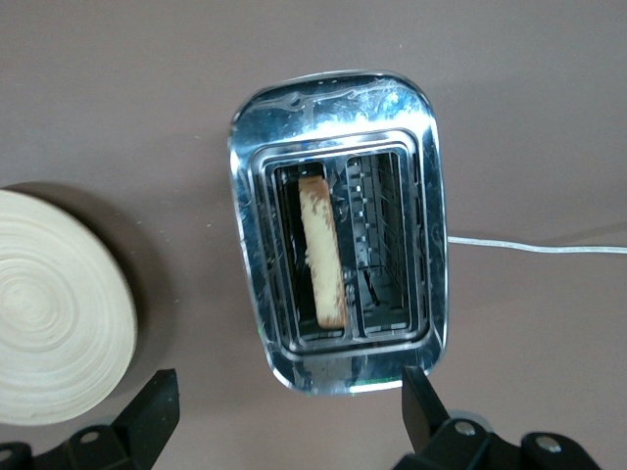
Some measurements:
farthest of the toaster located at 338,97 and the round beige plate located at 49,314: round beige plate
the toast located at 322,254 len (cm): 11
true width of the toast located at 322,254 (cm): 2
